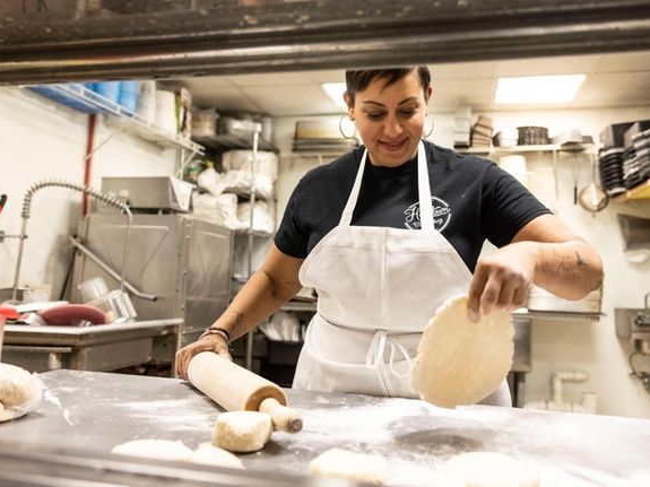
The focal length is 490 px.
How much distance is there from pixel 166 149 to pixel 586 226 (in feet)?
12.2

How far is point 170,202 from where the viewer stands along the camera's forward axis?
3.27 m

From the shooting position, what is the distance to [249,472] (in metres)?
0.38

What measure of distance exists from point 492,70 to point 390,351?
2.89 m

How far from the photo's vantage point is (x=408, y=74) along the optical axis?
49.3 inches

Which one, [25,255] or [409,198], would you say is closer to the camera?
[409,198]

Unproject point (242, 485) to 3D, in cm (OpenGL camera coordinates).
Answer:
(-6, -17, -35)

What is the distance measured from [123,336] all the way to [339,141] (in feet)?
8.83

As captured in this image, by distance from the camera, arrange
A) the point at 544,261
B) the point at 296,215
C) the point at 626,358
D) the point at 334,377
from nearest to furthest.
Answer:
the point at 544,261, the point at 334,377, the point at 296,215, the point at 626,358

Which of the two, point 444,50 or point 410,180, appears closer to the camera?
point 444,50

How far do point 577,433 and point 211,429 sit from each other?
666 millimetres

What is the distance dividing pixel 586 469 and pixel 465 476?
213 millimetres

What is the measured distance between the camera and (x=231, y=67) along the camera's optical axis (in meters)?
0.54

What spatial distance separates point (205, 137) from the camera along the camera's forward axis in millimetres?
4371

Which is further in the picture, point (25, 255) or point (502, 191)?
point (25, 255)

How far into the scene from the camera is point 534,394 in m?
3.98

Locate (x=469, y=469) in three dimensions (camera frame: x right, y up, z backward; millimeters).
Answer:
(200, -311, -657)

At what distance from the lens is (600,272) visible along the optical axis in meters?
1.00

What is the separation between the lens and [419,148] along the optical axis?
142cm

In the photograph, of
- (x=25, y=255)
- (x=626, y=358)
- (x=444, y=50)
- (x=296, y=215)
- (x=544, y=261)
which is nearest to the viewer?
(x=444, y=50)

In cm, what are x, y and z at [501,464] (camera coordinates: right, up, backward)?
(24, -30, -65)

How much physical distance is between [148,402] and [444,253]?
0.79 m

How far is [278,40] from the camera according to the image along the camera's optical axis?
1.66 ft
